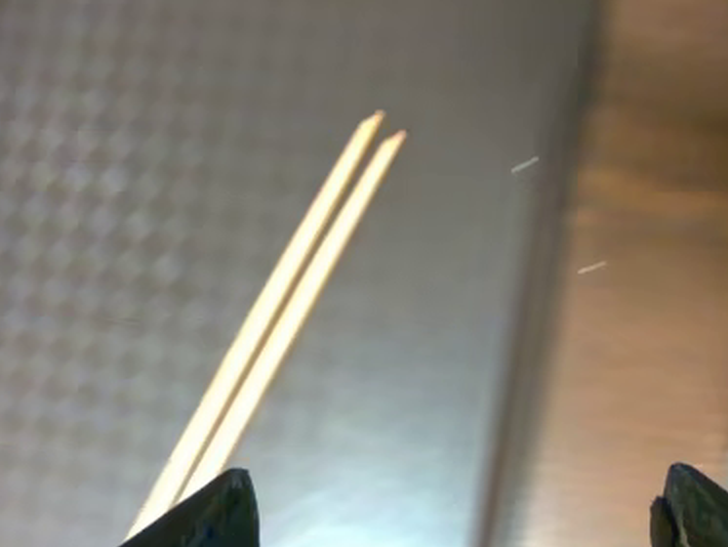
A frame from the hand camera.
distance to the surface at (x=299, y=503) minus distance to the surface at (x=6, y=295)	-4 cm.
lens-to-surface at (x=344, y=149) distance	28 cm.
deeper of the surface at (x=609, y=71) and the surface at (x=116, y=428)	The surface at (x=116, y=428).
